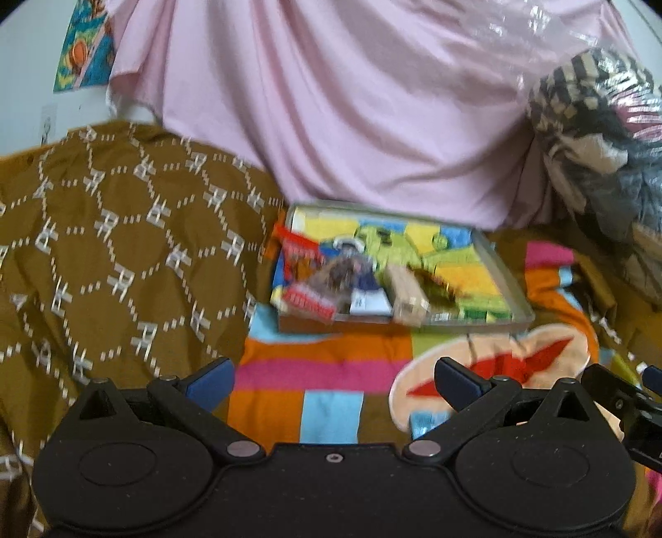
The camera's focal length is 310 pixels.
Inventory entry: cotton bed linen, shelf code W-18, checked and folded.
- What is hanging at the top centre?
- It is a pale pink cloth.
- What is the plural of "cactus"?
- cacti or cactuses
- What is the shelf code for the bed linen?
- W-18
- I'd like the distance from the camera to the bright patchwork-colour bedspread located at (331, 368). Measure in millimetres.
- approximately 322 mm
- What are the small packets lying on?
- a tray with a cartoon picture
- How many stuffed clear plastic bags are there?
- There is one stuffed clear plastic bag.
